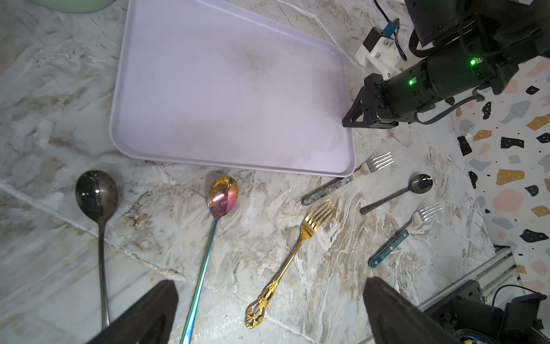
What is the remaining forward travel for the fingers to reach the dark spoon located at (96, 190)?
11.5 centimeters
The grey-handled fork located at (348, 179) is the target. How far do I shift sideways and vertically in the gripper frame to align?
right by 14.4 centimeters, then down by 7.8 centimeters
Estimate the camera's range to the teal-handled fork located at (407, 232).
38.6 centimeters
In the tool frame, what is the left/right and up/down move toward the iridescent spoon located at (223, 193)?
left by 6.3 centimeters, then down by 4.3 centimeters
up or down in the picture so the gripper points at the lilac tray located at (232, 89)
up
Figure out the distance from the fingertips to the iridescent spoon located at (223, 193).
17.0 centimeters
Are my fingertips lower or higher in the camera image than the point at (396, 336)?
higher
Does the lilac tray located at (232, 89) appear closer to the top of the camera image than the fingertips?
yes
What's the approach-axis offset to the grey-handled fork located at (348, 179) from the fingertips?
26.0 centimeters
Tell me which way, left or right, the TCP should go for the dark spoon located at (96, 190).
left
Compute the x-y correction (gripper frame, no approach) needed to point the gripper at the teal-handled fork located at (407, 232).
right by 27.3 centimeters, then down by 17.8 centimeters
